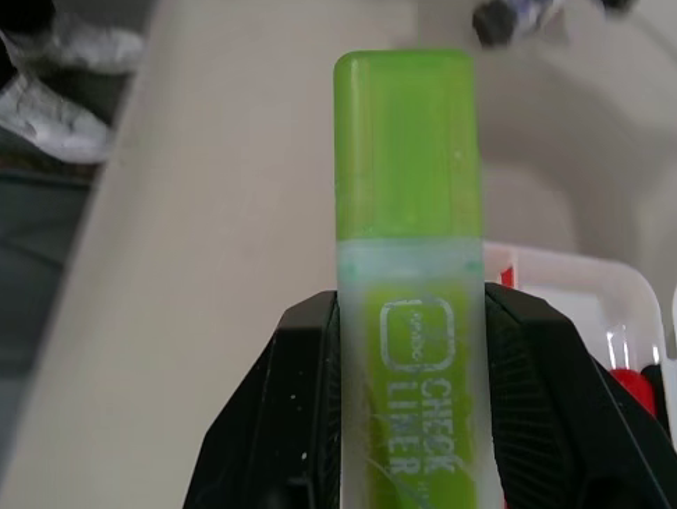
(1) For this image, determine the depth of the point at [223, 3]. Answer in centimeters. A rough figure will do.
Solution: 23 cm
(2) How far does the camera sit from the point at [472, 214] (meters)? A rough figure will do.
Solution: 0.09 m
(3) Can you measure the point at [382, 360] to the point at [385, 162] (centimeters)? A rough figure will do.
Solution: 3 cm
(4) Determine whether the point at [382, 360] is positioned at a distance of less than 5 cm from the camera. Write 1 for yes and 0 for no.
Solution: 0
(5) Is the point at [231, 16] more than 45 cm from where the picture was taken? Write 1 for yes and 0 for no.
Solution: 0
